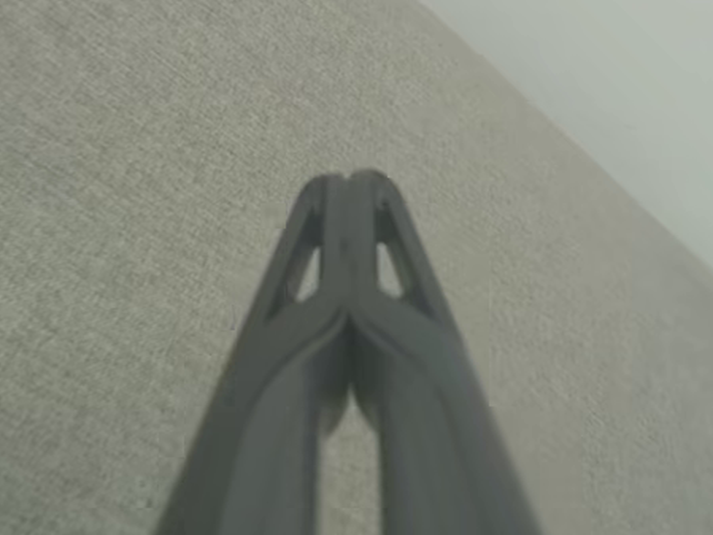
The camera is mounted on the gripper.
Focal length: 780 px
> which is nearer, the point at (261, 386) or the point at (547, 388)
That's the point at (261, 386).
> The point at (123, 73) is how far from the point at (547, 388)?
Just about 7.8 inches.
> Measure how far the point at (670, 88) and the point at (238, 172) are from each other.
Around 21.3 inches, point to point.
